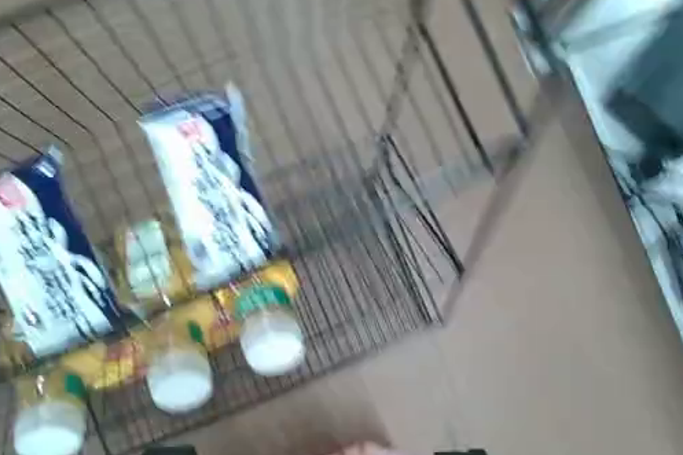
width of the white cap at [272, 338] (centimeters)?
about 4.0 centimeters
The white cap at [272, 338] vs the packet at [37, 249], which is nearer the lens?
the packet
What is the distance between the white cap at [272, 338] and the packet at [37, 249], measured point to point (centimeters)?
about 14.9 centimeters
